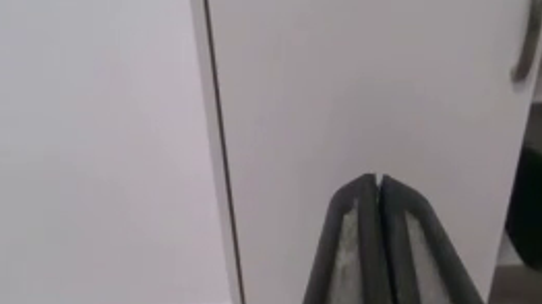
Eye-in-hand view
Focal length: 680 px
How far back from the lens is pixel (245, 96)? 518 mm
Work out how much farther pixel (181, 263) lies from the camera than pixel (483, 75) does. 482 mm
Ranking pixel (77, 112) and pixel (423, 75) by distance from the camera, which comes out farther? Pixel (77, 112)
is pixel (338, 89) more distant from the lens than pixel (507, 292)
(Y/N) N
